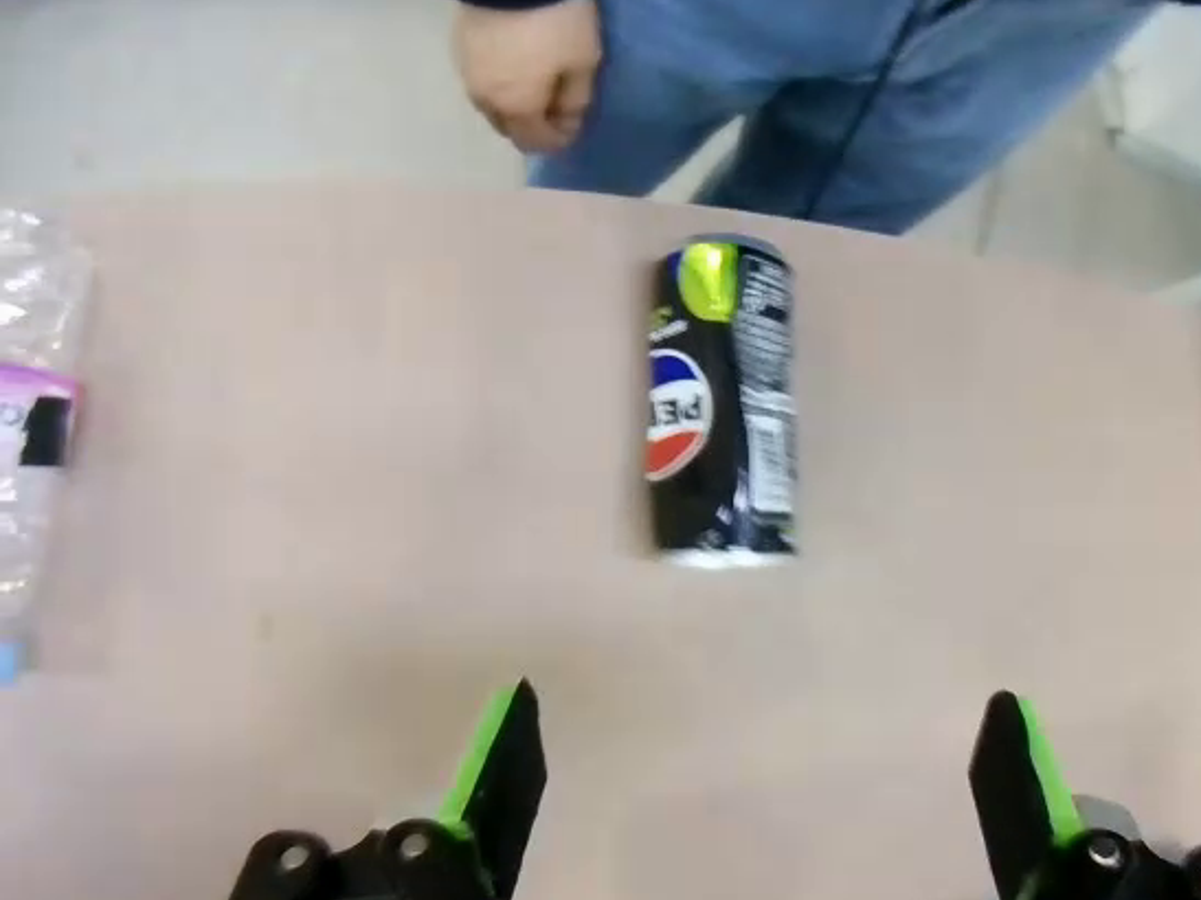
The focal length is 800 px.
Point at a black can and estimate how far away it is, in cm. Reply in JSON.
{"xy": [719, 442], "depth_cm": 26.2}
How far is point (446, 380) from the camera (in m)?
0.283
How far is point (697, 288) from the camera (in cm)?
26.3
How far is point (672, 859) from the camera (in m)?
0.288
